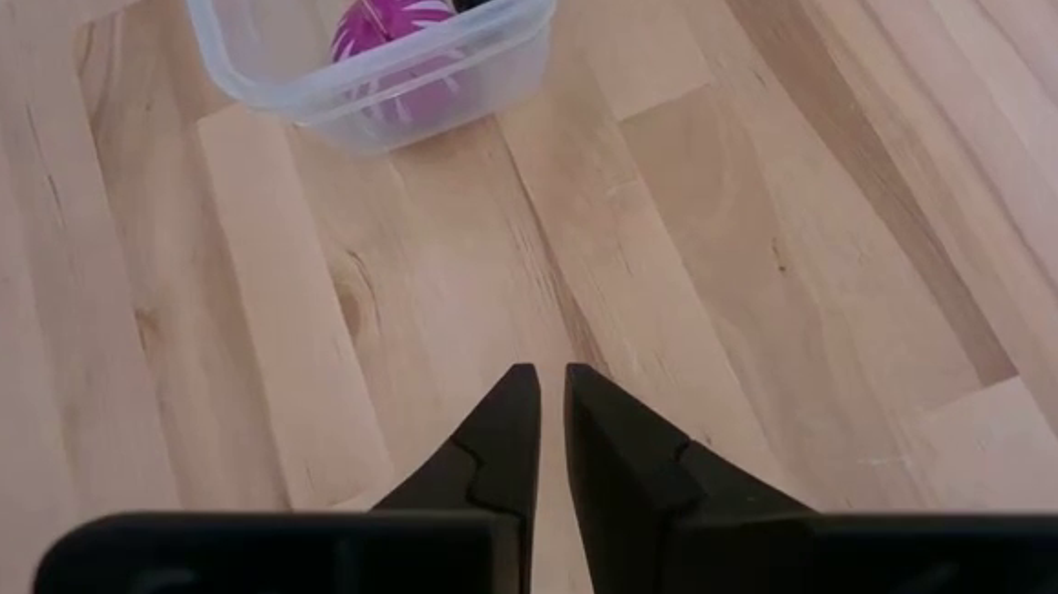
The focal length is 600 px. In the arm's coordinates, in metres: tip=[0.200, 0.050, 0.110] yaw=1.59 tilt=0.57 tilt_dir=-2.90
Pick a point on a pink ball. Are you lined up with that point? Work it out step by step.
Pink ball: at (399, 8)
Where the gripper would land: (579, 397)
Gap right in the picture ~ -0.064 m
Gap up in the picture ~ 0.145 m
Picture right, in the arm's axes = (cos(yaw), sin(yaw)) = (cos(1.59), sin(1.59)) = (-0.019, 1.000)
Picture up, in the arm's axes = (-sin(yaw), cos(yaw)) = (-1.000, -0.019)
Move = gap right * picture right + gap up * picture up = -0.064 * (-0.019, 1.000) + 0.145 * (-1.000, -0.019) = (-0.144, -0.067) m
Target = tip + move = (0.200, 0.050) + (-0.144, -0.067) = (0.056, -0.017) m
Distance to move = sqrt((-0.144)**2 + (-0.067)**2) = 0.159 m
Lined up (within 0.02 m)? 0.159 >= 0.02, so no
